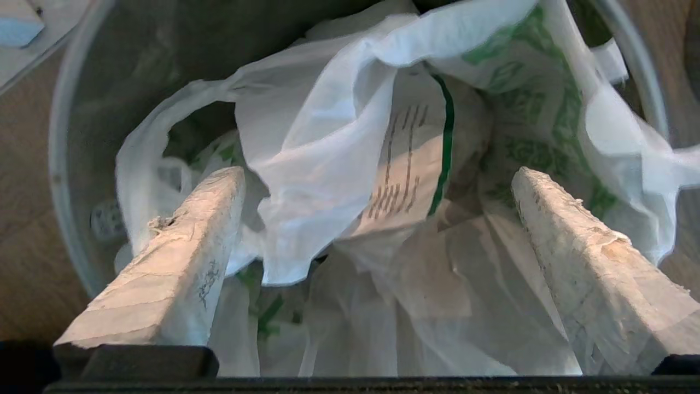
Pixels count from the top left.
How far into the scene is point (682,73), counting from the camera? Round it. Say it as you would aloud.

thirty-nine centimetres

Which is closer to where the photo was taken from, point (71,67) or point (30,294)?

point (71,67)

Order point (76,285) and point (22,119) by distance to the camera: which is closest?

point (22,119)

Which of the two, point (42,21) or point (30,298), is further from the camera?

point (30,298)

